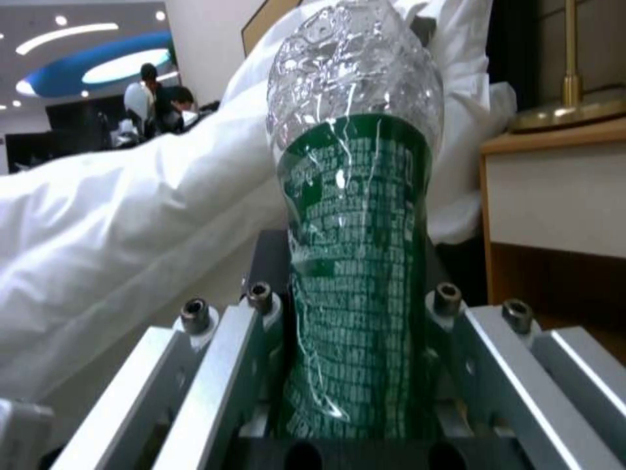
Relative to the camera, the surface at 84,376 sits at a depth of 33.9 cm.
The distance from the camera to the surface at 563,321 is 72.0 cm.
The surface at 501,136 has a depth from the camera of 67.5 cm.
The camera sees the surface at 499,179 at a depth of 61.2 cm.
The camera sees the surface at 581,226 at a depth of 52.0 cm.
